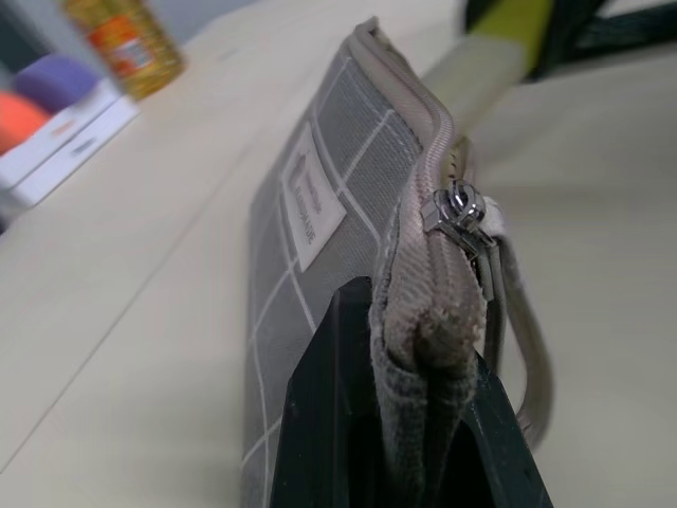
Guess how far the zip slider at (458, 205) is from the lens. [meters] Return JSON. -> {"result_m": 0.069}
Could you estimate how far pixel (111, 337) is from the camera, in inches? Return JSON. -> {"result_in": 9.2}
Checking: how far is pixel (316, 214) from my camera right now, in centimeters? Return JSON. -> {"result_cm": 13.8}
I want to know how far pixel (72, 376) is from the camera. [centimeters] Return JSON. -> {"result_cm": 22.5}
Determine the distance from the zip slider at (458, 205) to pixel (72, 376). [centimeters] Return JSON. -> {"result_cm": 23.8}
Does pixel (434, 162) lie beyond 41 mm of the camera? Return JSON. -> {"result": true}
